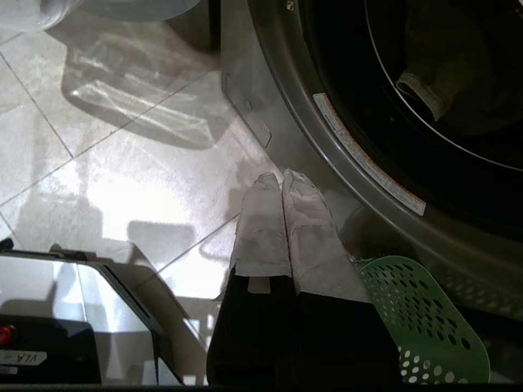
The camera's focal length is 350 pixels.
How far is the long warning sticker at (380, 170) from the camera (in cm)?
52.4
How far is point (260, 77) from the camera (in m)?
0.587
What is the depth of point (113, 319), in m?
0.551
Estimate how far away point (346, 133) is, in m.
0.535
